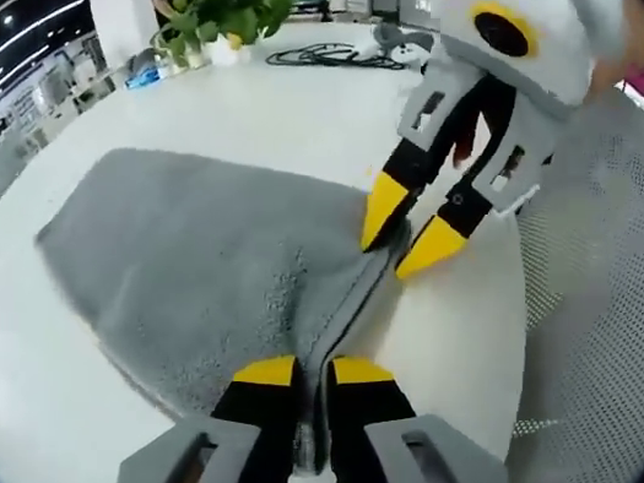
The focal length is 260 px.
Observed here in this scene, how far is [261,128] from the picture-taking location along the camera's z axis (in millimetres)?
277

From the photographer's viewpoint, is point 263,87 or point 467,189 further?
point 263,87

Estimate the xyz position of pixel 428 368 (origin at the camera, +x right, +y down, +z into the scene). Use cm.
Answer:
(5.8, 7.0, 12.2)

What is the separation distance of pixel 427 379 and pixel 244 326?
10.2 centimetres

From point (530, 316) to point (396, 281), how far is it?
106mm

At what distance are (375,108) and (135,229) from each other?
12.04 inches

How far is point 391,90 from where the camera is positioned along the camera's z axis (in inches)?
13.97

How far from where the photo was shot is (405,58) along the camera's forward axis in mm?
429

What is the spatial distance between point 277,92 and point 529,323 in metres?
0.419

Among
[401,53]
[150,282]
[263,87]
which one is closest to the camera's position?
[150,282]

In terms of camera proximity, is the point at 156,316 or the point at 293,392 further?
the point at 156,316

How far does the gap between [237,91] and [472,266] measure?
426 millimetres

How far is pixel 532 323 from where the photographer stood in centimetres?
13.0

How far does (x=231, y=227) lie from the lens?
16.6 cm

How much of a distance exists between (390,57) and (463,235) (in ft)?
1.760

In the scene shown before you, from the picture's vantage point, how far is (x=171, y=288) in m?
0.137

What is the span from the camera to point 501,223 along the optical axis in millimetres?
184

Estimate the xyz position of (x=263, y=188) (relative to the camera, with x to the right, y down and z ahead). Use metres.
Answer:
(-0.044, -0.040, 0.189)

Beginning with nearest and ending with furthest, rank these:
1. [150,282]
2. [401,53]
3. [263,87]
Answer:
[150,282] → [263,87] → [401,53]

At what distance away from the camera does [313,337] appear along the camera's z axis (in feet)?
0.407

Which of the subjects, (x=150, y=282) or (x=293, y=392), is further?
(x=150, y=282)

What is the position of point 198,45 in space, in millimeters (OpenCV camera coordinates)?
(-330, -516, 484)

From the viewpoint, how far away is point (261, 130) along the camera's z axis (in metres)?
0.274
